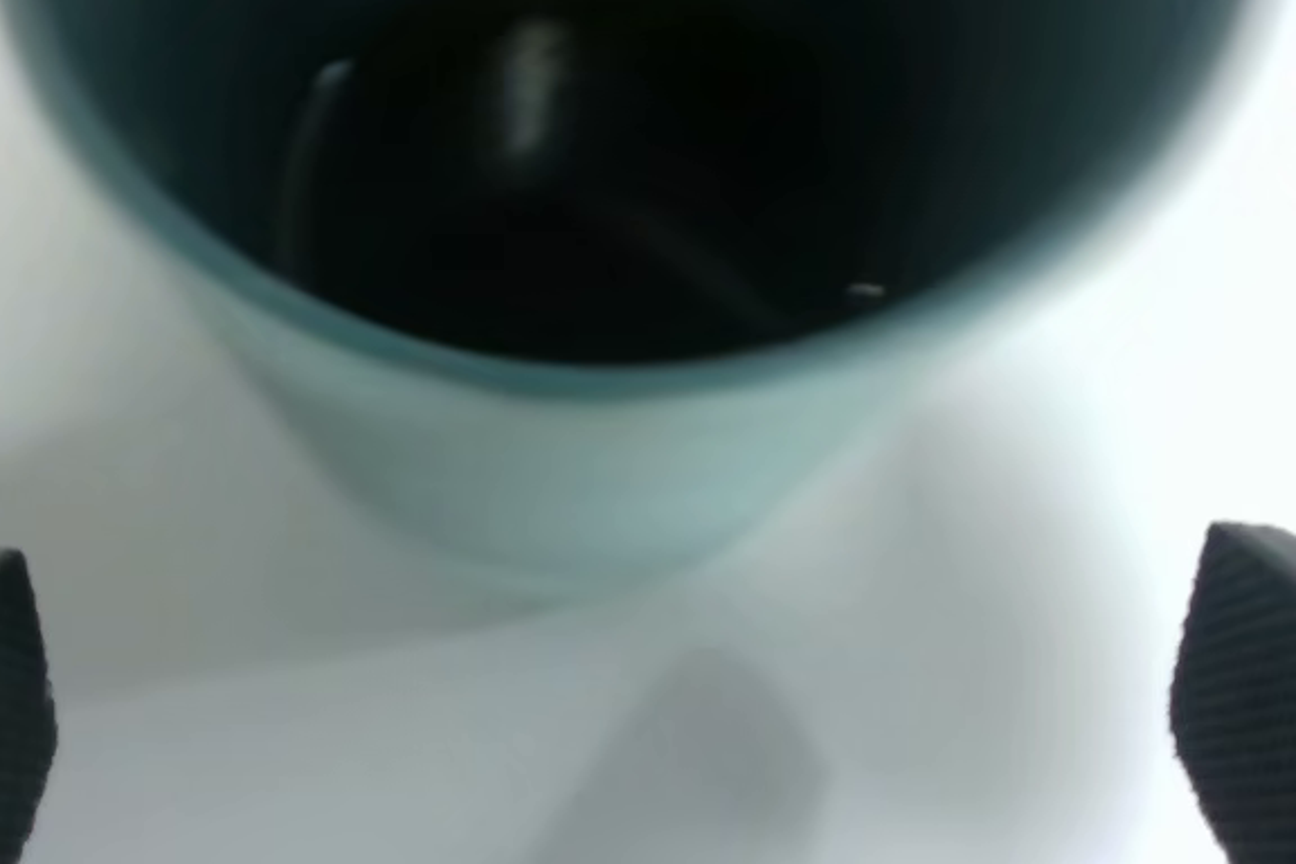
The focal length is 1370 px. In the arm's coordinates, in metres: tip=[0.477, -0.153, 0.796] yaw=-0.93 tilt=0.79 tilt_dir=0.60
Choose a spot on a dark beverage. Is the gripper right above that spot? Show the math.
Dark beverage: pixel (577, 156)
Where the gripper would land: (561, 739)
Gap right in the image ≈ 0.001 m
Gap up in the image ≈ 0.080 m
Image right, in the arm's axes = (cos(yaw), sin(yaw)) = (cos(-0.93), sin(-0.93)) = (0.598, -0.802)
Image up, in the arm's axes = (-sin(yaw), cos(yaw)) = (0.802, 0.598)
Move = gap right · image right + gap up · image up = 0.001 · (0.598, -0.802) + 0.080 · (0.802, 0.598) = (0.065, 0.047) m
Target = tip + move = (0.477, -0.153) + (0.065, 0.047) = (0.542, -0.106) m
Distance to move = √(0.065² + 0.047²) = 0.080 m
Lined up (within 0.02 m)? 0.080 ≥ 0.02, so no
